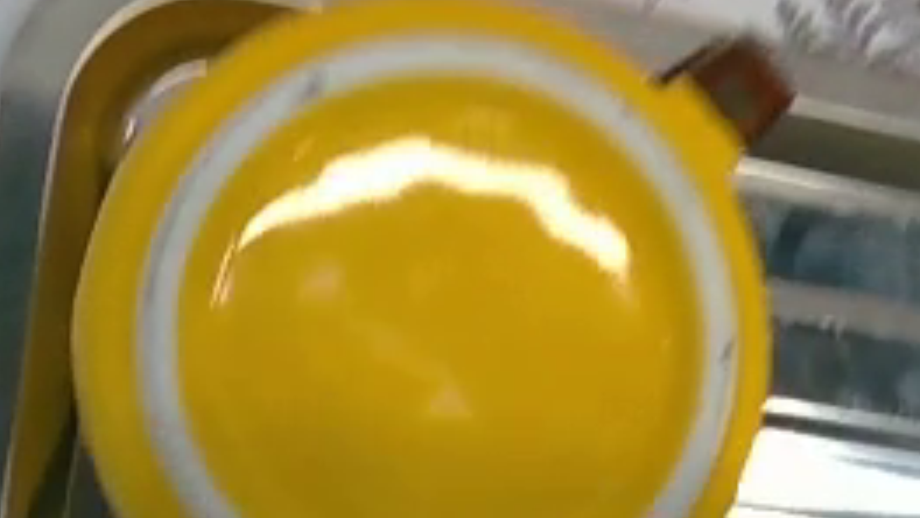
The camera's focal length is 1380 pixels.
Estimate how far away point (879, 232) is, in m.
0.26
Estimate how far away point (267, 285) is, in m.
0.15
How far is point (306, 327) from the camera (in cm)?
15.3
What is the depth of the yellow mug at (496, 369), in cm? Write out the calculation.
Physical span ≈ 8.0 cm
Edges: (99, 223), (745, 461)
Span in the image = sqrt((745 - 99)^2 + (461 - 223)^2) = 688 px
Distance from the camera = focal length * physical span / span in the image = 1380 * 8.0 / 688 = 16.0 cm
